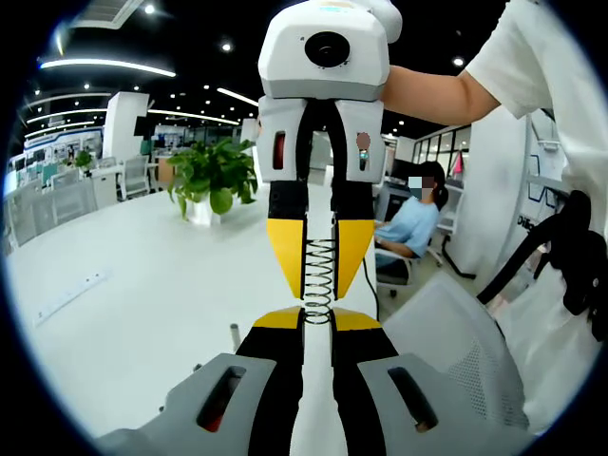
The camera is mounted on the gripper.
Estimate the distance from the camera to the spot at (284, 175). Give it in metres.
0.109
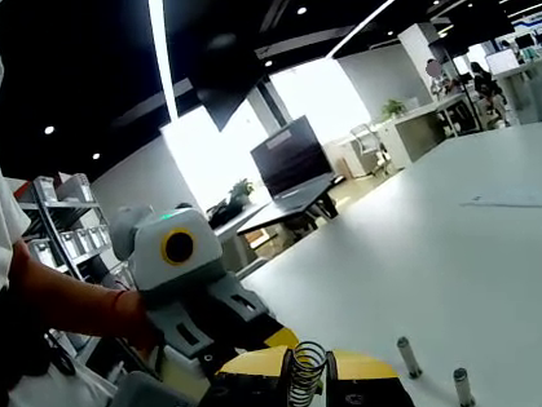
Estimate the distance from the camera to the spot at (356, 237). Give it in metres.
0.650
